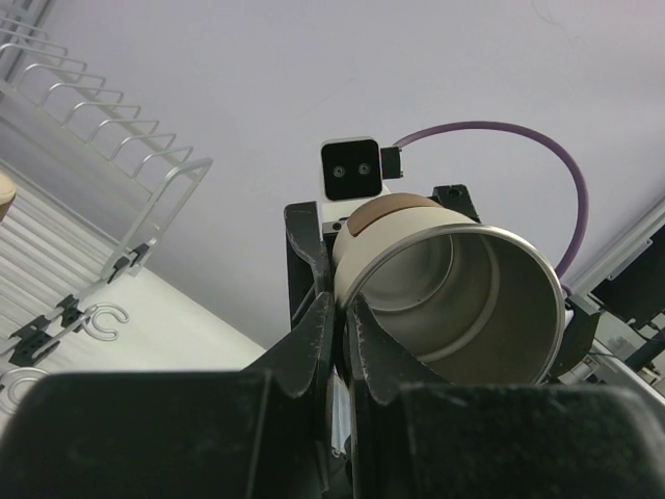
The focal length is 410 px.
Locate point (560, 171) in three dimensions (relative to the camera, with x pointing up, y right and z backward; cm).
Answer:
(14.2, 39.9, -72.1)

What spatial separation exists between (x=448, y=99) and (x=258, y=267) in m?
0.446

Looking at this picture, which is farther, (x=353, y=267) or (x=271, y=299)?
(x=271, y=299)

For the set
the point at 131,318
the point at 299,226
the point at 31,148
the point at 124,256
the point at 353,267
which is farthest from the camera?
the point at 31,148

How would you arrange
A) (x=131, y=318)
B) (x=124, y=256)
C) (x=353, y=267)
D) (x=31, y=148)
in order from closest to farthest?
(x=353, y=267) → (x=124, y=256) → (x=131, y=318) → (x=31, y=148)

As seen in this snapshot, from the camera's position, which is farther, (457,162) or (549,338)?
(457,162)

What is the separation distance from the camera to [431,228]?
133 mm

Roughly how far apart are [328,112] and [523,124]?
0.334 m

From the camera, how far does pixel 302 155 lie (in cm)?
69.6

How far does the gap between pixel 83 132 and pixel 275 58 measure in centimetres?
34.4

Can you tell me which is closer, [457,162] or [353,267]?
[353,267]

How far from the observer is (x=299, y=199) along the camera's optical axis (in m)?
0.720

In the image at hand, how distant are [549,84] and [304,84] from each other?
1.340 feet

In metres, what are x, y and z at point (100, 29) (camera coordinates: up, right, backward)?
(0.343, -0.370, -0.624)

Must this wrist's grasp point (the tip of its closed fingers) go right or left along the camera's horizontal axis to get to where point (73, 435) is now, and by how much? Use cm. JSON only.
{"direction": "left", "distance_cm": 2.1}

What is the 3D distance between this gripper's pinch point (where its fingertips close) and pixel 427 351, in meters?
0.057

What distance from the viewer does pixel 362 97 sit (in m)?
0.670

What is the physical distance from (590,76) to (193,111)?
66.4 centimetres

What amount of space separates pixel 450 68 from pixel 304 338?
0.674 metres

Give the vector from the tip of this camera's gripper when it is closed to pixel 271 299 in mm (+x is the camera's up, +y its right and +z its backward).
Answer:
(-76, -128, -629)

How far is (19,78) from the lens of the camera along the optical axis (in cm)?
63.5

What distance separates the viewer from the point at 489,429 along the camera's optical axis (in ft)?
0.101

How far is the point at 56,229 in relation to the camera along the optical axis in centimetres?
61.2

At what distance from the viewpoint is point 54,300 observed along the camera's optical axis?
0.503m

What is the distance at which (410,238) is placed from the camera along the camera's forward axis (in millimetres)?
132

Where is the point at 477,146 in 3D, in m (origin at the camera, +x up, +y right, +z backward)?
(0.180, 0.242, -0.702)

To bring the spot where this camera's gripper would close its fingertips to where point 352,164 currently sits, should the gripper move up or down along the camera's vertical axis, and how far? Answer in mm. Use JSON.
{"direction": "up", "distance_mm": 80}
